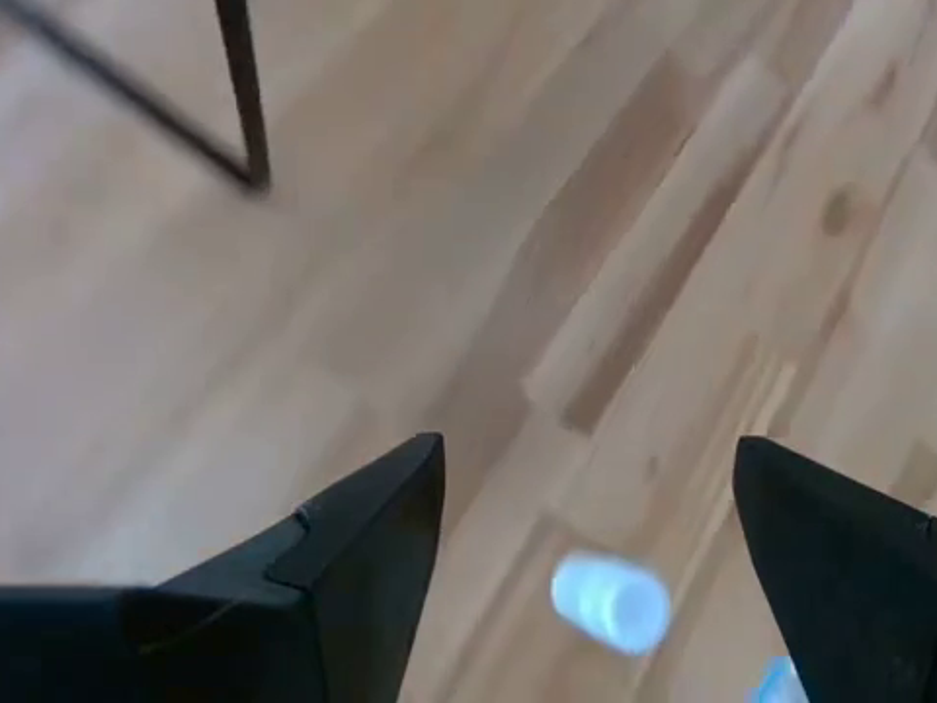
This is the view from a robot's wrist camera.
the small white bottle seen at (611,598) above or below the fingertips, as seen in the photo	below
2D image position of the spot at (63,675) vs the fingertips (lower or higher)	lower
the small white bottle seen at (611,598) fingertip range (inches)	6.9
